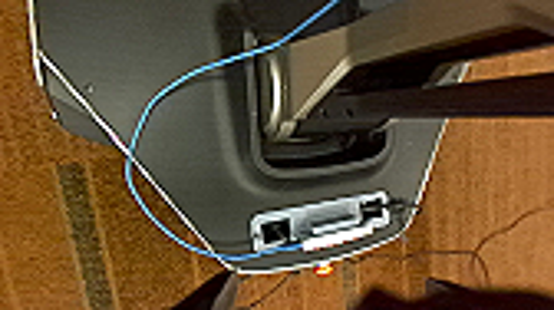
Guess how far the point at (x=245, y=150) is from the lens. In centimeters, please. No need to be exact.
39
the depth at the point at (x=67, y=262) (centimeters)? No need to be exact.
64
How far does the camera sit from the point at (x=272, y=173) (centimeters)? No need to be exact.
38
